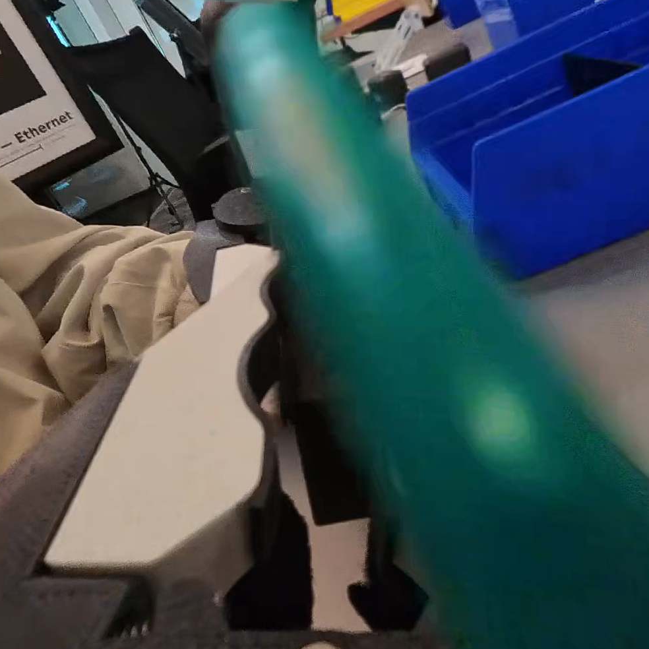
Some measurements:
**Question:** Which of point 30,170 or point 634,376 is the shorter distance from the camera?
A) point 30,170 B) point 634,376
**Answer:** B)

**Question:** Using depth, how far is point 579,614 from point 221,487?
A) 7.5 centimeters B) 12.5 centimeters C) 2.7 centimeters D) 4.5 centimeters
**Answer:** D)

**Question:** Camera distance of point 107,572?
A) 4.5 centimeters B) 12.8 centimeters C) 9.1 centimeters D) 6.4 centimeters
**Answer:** D)

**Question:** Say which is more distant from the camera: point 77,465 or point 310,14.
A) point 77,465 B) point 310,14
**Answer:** B)

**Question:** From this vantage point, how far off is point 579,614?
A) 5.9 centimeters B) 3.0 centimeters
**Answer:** A)

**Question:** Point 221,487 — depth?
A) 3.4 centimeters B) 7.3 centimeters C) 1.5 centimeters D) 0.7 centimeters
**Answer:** B)

